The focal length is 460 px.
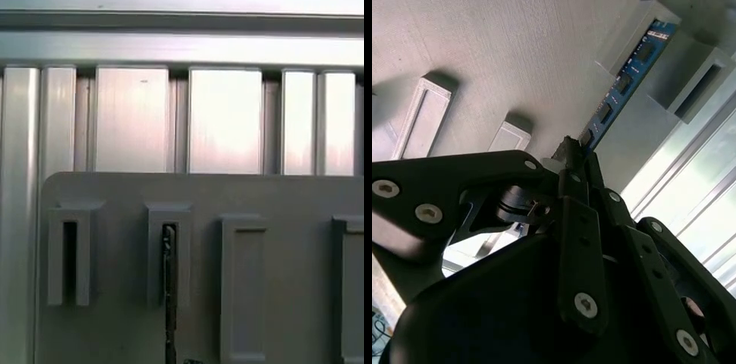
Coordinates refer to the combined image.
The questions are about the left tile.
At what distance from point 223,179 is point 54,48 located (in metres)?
0.090

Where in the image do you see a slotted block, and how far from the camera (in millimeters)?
(156, 268), 175 millimeters

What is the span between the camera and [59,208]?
0.534 feet

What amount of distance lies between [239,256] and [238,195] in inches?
0.99

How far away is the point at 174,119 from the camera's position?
0.645ft

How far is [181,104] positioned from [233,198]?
0.152 feet

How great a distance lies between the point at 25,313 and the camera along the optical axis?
0.186 metres

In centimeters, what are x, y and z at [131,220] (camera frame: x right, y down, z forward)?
(-2.1, 1.6, 18.5)

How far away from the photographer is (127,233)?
0.185 m

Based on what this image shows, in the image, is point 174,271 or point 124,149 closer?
point 174,271

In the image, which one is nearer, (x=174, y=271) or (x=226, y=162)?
(x=174, y=271)

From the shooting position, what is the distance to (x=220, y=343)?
177mm

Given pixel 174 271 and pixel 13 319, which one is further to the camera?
pixel 13 319

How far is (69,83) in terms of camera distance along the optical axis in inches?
7.55

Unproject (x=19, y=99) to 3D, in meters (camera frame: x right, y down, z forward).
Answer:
(-0.070, -0.035, 0.190)

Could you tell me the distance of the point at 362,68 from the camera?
20.3cm

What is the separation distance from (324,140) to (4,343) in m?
0.160

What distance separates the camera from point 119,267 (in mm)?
184
